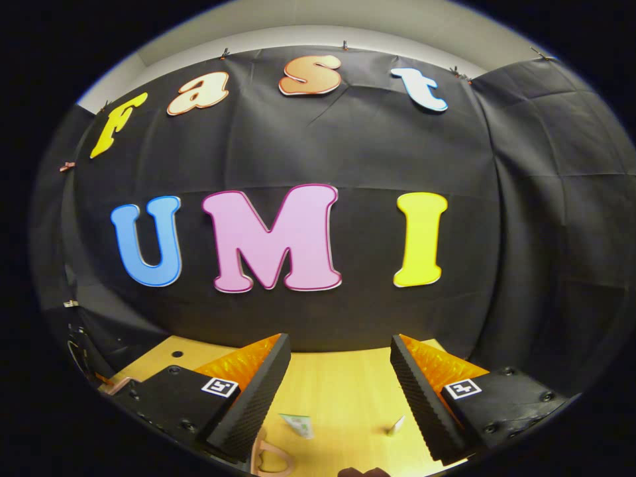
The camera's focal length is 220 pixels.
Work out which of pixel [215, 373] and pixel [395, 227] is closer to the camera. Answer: pixel [215, 373]
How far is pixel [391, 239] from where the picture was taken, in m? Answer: 0.518 metres
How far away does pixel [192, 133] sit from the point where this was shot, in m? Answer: 0.463 metres
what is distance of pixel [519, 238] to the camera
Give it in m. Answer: 0.461 metres
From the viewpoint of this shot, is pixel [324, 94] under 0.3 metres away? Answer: no
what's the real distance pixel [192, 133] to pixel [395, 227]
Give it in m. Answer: 0.653 metres
